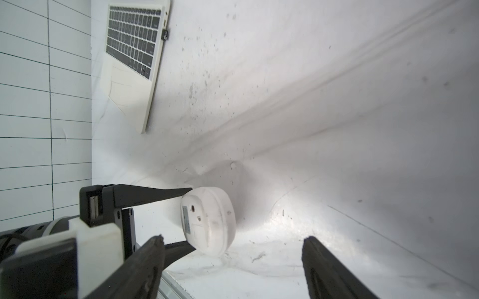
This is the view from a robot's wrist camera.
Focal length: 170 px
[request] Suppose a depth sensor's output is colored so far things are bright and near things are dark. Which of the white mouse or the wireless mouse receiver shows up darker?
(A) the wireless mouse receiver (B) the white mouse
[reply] B
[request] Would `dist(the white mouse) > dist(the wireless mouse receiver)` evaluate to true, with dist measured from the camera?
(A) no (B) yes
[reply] A
